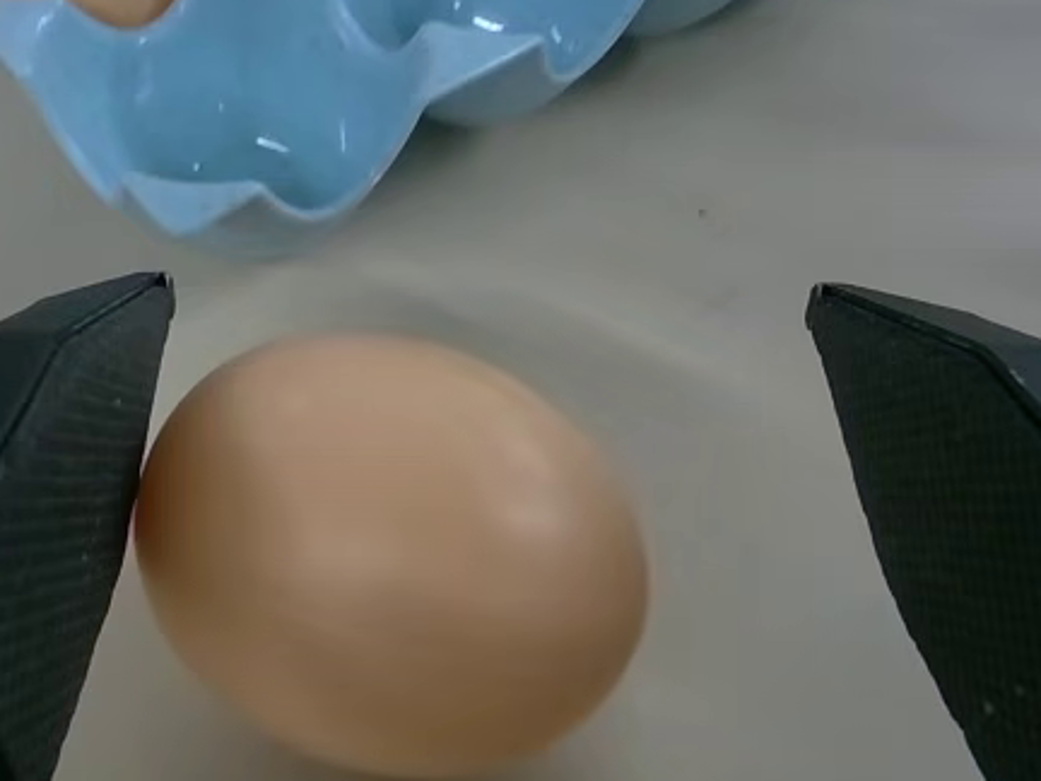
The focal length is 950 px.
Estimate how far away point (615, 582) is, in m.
0.083
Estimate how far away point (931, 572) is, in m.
0.078
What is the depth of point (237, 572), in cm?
7.9
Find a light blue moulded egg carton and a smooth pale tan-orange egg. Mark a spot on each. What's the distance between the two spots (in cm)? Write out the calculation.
Light blue moulded egg carton: pixel (239, 121), depth ≈ 14.5 cm
Smooth pale tan-orange egg: pixel (389, 550), depth ≈ 7.6 cm
Offset across the image ≈ 5.1 cm
Depth offset = 14.5 − 7.6 = 6.9 cm
Distance = √(offset across the image² + depth offset²) = √(5.1² + 6.9²) = 8.6 cm
